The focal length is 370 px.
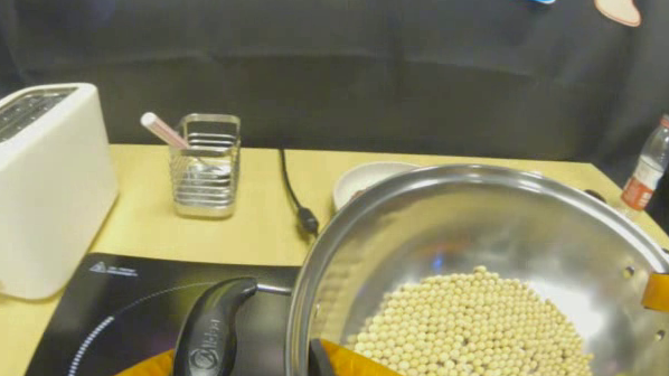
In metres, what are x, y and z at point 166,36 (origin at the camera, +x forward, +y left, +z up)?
(0.472, 0.257, 0.274)

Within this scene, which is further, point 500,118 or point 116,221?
point 500,118

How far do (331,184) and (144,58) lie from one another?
38.1cm

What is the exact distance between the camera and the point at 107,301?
230 millimetres

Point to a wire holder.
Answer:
(205,165)

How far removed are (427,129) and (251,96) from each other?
35.0 cm

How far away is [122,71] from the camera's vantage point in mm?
486

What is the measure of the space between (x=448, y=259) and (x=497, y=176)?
0.078 metres

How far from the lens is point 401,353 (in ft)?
0.623

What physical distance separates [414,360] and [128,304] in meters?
0.211

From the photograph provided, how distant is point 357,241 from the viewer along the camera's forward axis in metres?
0.199

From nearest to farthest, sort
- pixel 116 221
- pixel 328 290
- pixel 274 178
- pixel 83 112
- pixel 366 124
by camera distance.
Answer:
pixel 328 290, pixel 83 112, pixel 116 221, pixel 274 178, pixel 366 124

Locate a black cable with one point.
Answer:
[294, 191]

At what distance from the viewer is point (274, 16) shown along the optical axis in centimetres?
49.7

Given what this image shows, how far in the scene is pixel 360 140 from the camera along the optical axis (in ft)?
2.219

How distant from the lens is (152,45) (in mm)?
475

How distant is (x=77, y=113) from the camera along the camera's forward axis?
0.293 m

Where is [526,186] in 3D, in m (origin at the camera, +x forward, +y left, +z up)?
(0.252, -0.152, -0.001)

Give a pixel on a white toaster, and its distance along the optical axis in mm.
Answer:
(19, 185), 202 mm

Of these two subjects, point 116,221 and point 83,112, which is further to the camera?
point 116,221

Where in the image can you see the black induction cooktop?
[112,308]

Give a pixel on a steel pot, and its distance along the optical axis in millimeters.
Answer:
(493,251), 261 millimeters
